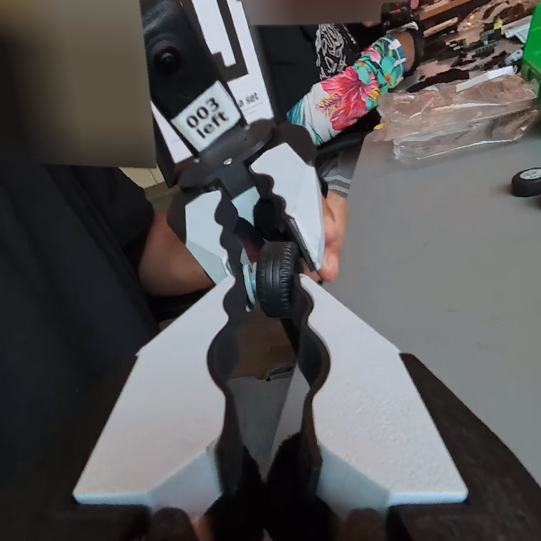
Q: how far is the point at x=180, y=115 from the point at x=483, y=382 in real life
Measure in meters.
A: Looks like 0.237m.
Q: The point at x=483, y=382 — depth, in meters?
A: 0.190m.
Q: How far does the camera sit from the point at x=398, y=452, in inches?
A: It's 2.6in away.
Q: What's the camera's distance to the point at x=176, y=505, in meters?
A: 0.061m, roughly.
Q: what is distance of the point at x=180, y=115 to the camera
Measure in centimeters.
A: That's 25.2cm.
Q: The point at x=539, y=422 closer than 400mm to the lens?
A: Yes
